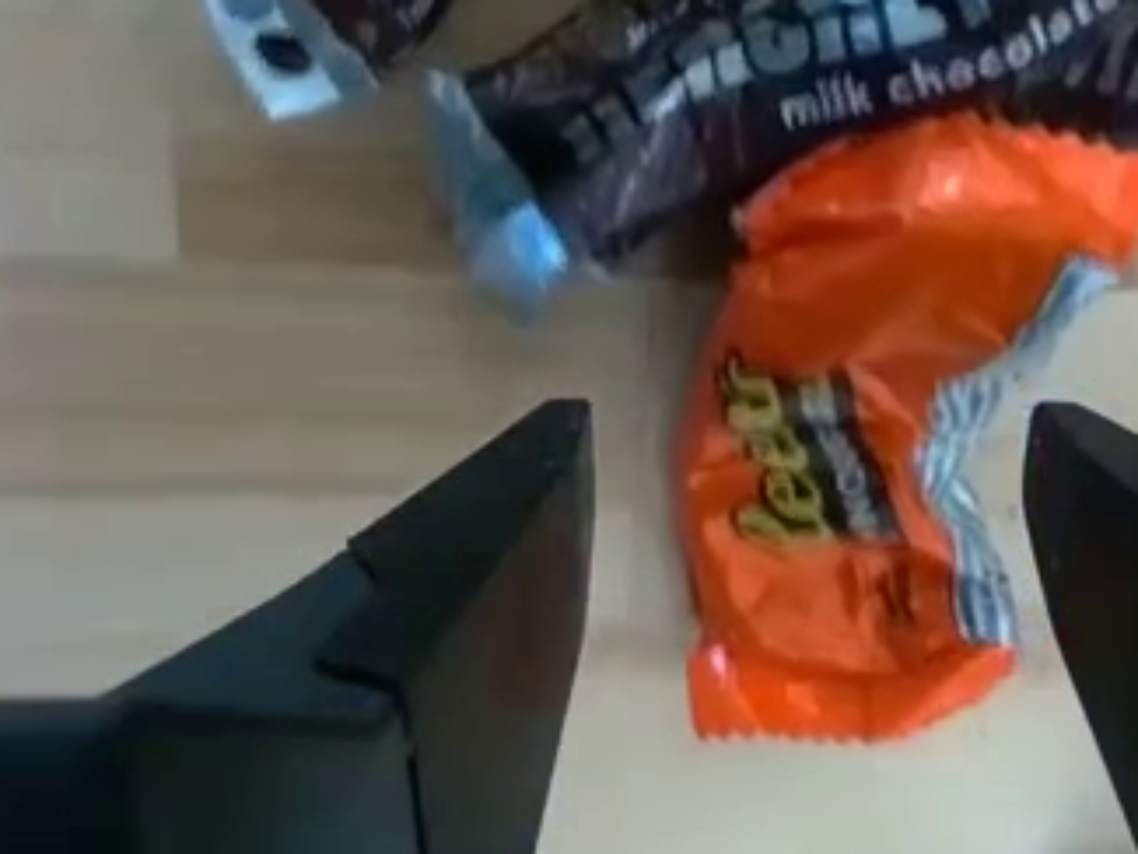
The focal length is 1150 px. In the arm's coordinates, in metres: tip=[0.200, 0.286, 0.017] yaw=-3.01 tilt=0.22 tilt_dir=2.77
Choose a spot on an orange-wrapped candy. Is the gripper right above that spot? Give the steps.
Orange-wrapped candy: at (877, 421)
Going straight down, the gripper lands at: (831, 442)
Error right in the picture ≈ 0.004 m
Error up in the picture ≈ 0.002 m
Picture right, in the arm's axes = (cos(yaw), sin(yaw)) = (cos(-3.01), sin(-3.01)) = (-0.991, -0.131)
Picture up, in the arm's axes = (-sin(yaw), cos(yaw)) = (0.131, -0.991)
Move = error right · picture right + error up · picture up = 0.004 · (-0.991, -0.131) + 0.002 · (0.131, -0.991) = (-0.004, -0.003) m
Target = tip + move = (0.200, 0.286) + (-0.004, -0.003) = (0.196, 0.283) m
Distance to move = √((-0.004)² + (-0.003)²) = 0.005 m
Lined up (within 0.02 m)? 0.005 < 0.02, so yes
